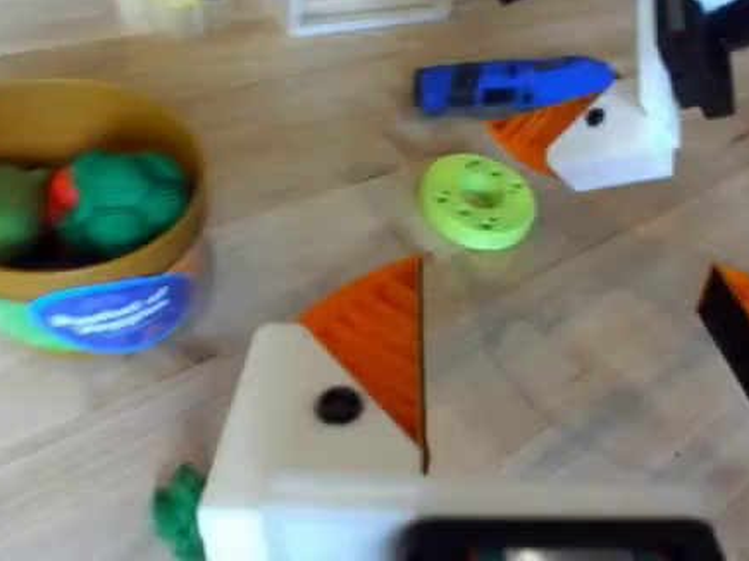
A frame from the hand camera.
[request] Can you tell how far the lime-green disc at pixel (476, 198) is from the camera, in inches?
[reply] 19.3 inches
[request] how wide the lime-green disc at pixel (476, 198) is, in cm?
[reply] 9.0 centimetres
